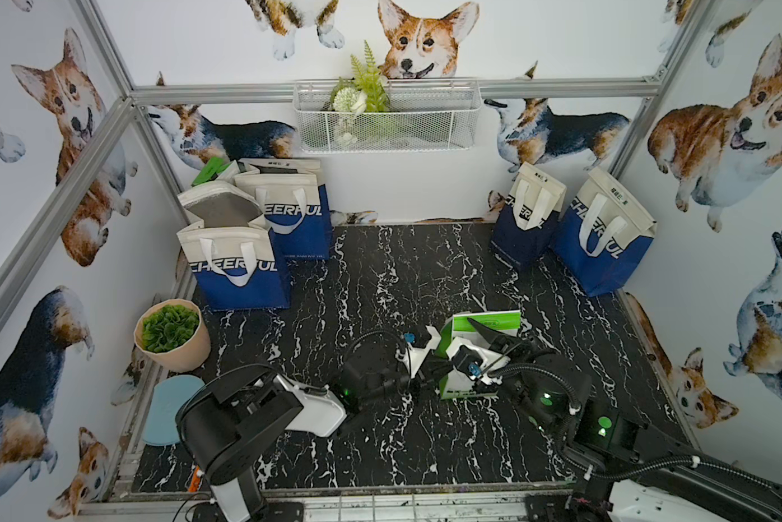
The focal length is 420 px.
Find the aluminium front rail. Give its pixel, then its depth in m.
(474, 516), 0.768 m
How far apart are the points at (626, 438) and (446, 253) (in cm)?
70.4
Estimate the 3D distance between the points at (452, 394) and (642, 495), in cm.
35.2
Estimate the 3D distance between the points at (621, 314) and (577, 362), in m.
0.201
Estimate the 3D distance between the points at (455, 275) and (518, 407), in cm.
54.8
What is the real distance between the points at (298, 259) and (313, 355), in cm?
29.1
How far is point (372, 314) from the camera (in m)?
1.045
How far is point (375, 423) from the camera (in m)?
0.876
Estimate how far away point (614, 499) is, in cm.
63.8
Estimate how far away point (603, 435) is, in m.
0.540
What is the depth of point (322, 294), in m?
1.085
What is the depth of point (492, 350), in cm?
64.2
